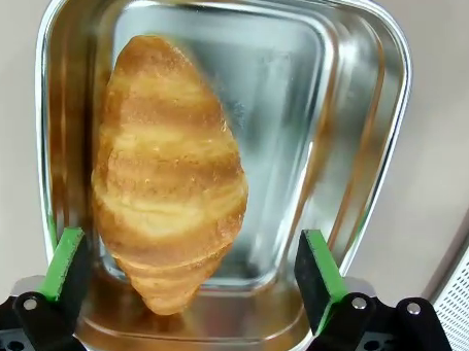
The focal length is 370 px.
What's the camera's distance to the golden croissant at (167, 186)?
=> 139 mm
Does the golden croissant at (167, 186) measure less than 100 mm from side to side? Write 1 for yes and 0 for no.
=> 1
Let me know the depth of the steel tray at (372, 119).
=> 134 mm
